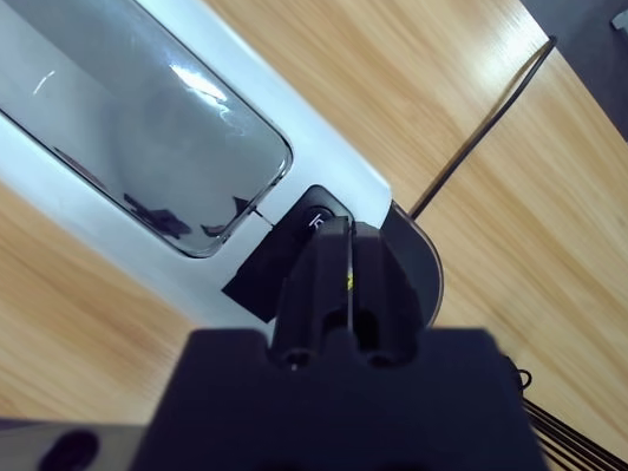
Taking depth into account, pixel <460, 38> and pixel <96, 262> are 40.9 cm apart.
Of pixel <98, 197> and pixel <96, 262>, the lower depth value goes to pixel <98, 197>.
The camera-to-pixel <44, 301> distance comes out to 30.4 cm.
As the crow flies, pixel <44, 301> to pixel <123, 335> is 6.7 cm.
